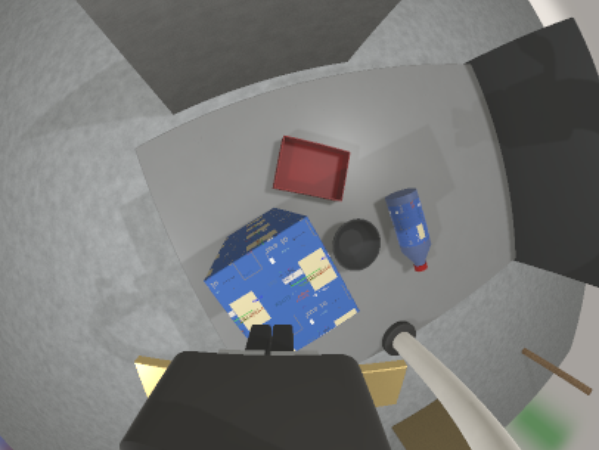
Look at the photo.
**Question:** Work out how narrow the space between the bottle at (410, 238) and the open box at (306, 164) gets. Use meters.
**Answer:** 0.090 m.

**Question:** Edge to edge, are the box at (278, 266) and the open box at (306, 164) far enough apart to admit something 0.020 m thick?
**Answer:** Yes.

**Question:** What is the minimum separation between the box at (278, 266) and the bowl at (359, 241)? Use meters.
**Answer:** 0.050 m.

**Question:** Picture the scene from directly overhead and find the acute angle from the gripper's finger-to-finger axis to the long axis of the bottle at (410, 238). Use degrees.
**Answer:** 67°.

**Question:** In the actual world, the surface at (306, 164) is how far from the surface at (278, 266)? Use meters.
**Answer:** 0.295 m.

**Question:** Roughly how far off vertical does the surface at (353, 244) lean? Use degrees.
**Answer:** 89°.

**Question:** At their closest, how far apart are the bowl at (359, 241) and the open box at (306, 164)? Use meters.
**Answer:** 0.036 m.

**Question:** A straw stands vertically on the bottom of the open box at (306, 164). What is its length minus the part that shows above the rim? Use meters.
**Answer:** 0.029 m.

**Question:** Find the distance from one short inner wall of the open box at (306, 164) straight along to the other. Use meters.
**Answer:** 0.119 m.

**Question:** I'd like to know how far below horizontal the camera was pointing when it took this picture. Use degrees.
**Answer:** 77°.

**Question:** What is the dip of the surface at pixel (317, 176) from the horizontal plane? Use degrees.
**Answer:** 0°.

